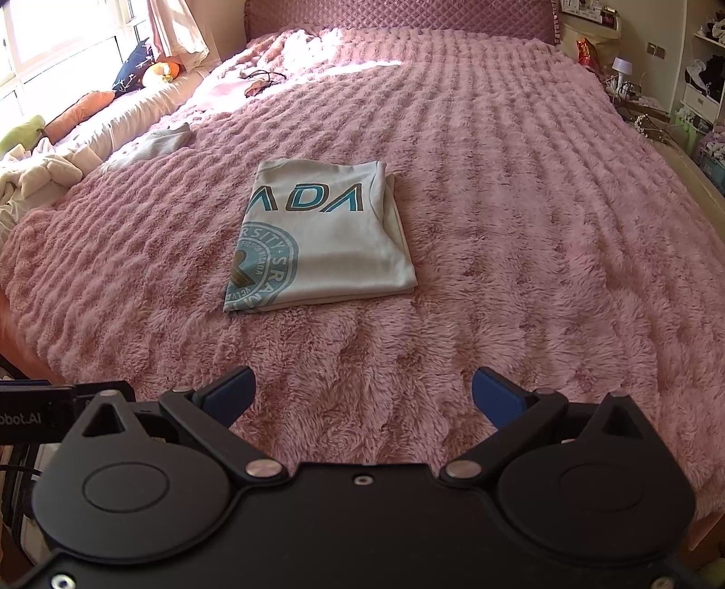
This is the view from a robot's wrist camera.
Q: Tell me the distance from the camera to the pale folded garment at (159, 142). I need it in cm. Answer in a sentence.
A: From where the picture was taken, the pale folded garment at (159, 142) is about 83.8 cm away.
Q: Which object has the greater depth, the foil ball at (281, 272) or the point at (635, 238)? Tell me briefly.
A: The camera can't see the foil ball from here.
